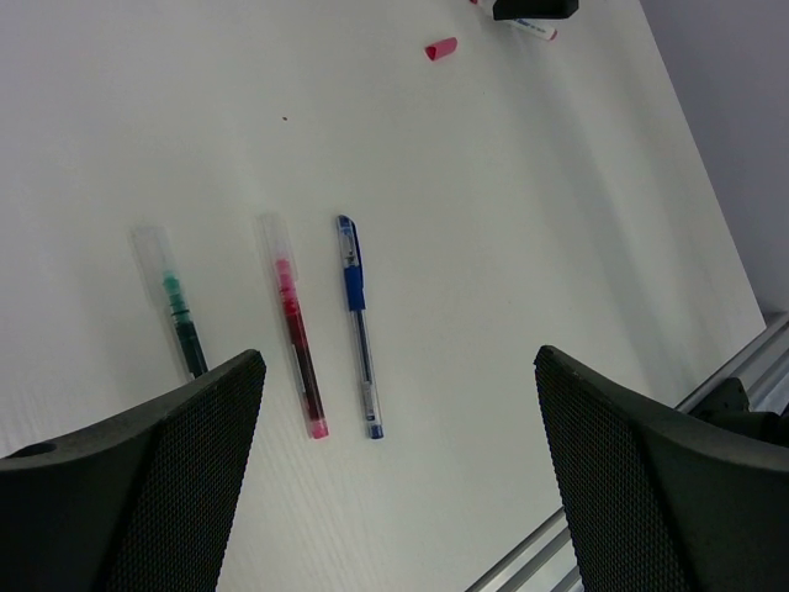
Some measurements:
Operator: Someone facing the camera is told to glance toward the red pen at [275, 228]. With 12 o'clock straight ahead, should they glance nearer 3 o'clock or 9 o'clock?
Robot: 3 o'clock.
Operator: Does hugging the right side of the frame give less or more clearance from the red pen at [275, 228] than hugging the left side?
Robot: More.
